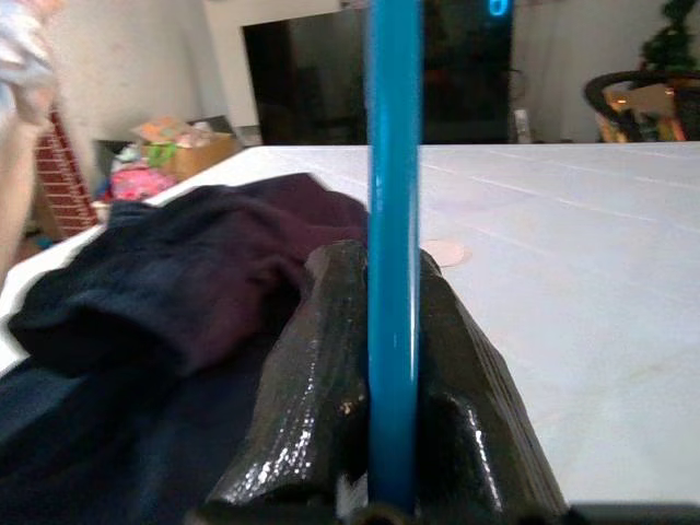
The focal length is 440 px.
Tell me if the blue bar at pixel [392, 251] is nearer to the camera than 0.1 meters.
yes

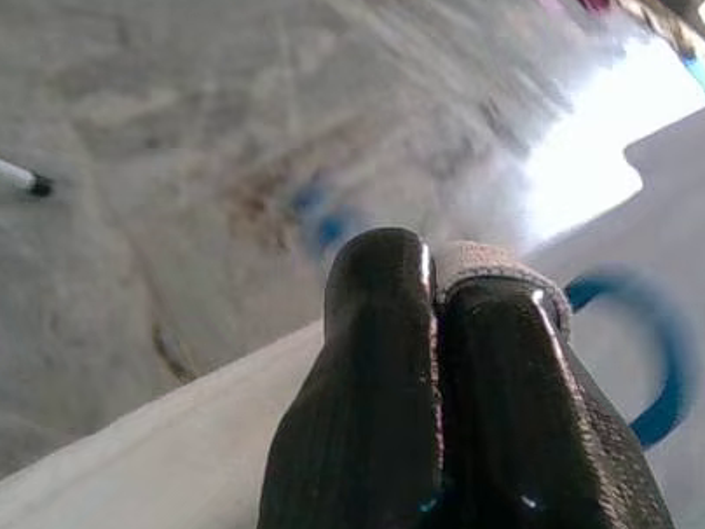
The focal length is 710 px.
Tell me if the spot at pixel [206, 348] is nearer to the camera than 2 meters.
yes

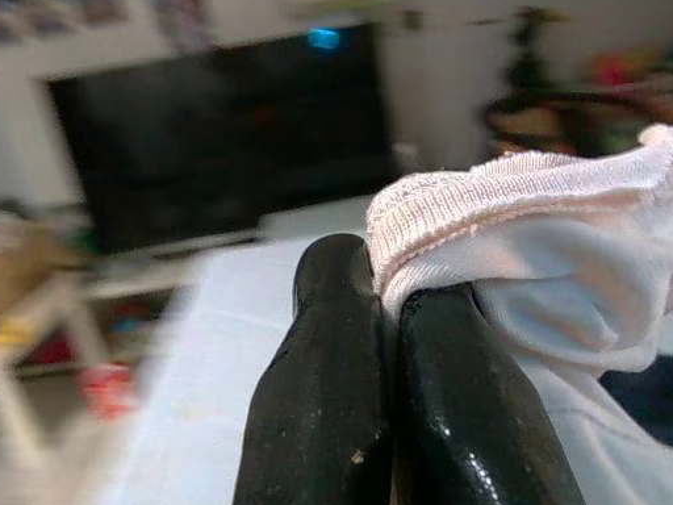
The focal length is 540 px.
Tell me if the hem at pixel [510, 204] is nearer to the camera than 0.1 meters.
yes

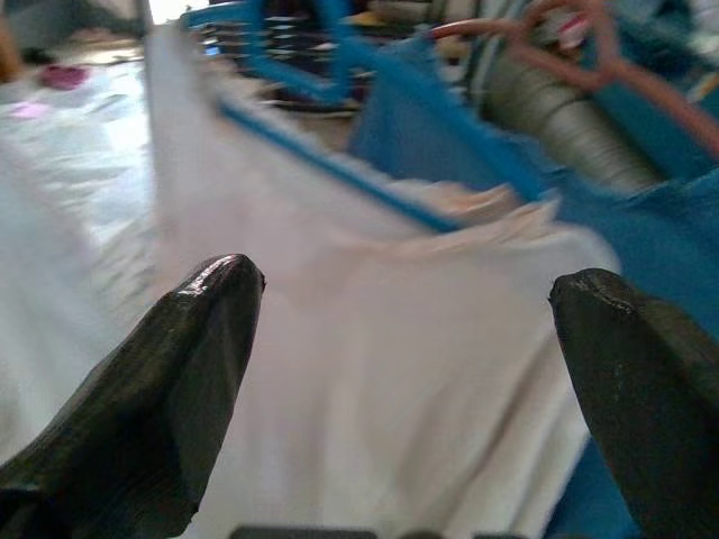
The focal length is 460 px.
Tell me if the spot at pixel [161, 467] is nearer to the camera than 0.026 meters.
no

